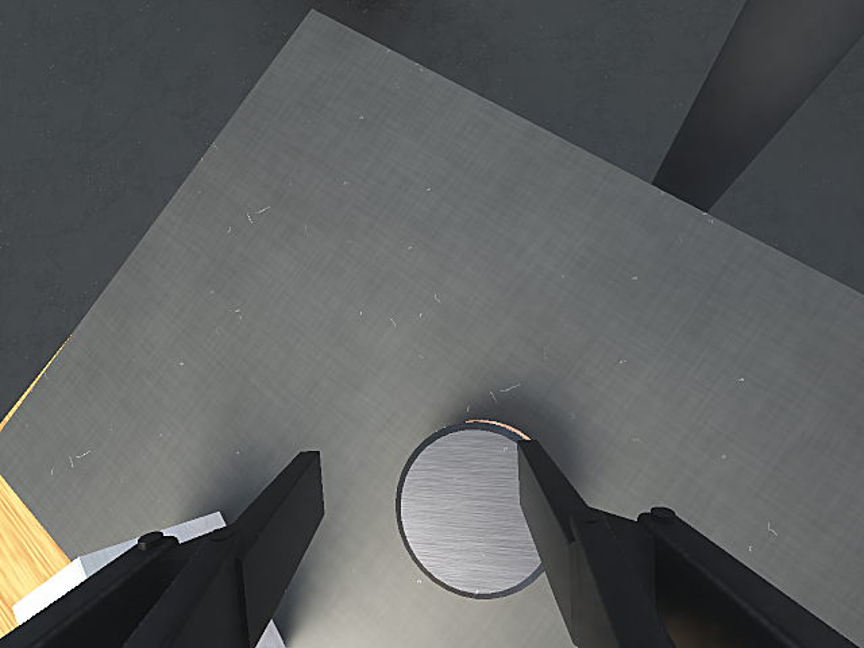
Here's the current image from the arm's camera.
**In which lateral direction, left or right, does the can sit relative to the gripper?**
Right.

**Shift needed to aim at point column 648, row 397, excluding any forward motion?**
Right by 12.1 cm, up by 0.3 cm.

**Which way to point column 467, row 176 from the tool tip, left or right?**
Right.

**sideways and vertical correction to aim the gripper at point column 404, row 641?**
Left by 1.3 cm, down by 13.4 cm.

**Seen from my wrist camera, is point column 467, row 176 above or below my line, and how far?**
Up by 13.5 cm.

